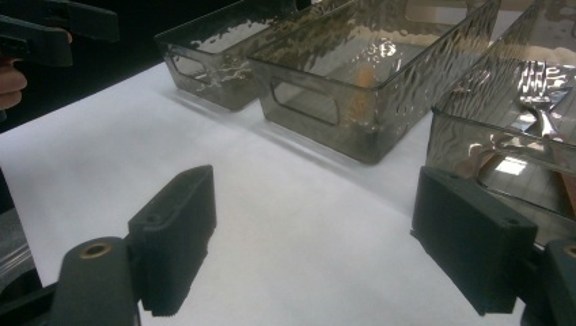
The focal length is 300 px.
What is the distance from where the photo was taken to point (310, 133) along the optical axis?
0.294 metres

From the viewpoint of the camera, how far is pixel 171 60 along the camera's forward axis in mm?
403

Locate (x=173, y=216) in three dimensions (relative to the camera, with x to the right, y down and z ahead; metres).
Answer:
(-0.026, 0.012, 0.068)

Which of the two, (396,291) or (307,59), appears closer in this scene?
(396,291)

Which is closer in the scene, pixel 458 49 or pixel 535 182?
pixel 535 182

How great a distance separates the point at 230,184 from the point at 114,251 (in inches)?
8.45

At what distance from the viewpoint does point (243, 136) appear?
1.077ft

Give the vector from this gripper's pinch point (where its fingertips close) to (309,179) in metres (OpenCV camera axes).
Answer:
(0.010, 0.008, 0.150)

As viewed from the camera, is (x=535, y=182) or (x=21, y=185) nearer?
(x=535, y=182)

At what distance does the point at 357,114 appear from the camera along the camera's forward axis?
0.761 ft

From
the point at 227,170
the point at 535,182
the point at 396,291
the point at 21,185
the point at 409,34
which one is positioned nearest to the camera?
the point at 396,291

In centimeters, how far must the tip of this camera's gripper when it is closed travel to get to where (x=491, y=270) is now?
6.2

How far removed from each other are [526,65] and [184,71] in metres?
0.419

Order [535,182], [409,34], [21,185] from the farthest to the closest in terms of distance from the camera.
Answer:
[409,34]
[21,185]
[535,182]

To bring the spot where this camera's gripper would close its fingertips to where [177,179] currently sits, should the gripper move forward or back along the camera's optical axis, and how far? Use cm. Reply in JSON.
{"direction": "back", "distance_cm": 2.7}

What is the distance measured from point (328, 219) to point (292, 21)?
27.7 cm

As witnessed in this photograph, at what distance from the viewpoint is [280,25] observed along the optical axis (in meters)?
0.370

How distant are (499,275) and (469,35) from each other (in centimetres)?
31.3

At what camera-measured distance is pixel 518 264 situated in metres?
0.065

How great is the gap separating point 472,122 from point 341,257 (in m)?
0.116

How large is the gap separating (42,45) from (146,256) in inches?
8.17

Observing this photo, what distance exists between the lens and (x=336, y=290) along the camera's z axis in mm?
186

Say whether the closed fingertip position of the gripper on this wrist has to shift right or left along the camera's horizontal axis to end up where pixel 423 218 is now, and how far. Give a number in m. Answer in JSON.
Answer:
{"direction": "right", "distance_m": 0.034}

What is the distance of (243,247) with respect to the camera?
221 millimetres

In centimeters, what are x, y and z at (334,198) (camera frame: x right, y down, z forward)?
(3.9, 2.9, 24.1)

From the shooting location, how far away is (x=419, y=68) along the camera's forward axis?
245 millimetres

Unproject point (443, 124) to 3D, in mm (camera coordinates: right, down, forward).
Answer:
(96, -24, 180)
